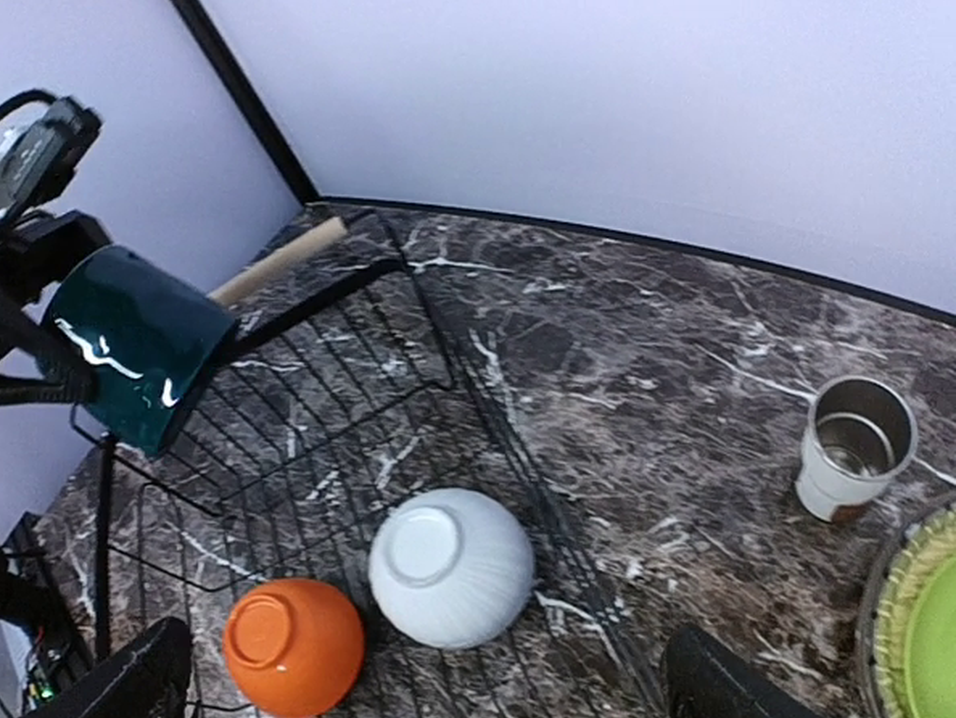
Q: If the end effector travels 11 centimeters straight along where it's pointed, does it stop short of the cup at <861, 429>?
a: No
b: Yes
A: b
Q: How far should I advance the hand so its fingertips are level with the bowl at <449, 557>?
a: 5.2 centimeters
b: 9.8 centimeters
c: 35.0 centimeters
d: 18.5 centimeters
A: d
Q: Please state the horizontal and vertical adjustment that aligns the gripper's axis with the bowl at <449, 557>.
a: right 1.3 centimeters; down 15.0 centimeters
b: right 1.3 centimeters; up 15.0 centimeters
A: a
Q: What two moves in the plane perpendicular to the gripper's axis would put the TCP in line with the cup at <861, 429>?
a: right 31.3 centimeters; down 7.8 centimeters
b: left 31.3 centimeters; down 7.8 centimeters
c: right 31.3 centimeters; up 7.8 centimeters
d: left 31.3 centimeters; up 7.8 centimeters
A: a
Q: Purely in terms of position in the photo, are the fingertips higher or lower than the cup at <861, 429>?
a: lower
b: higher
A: a
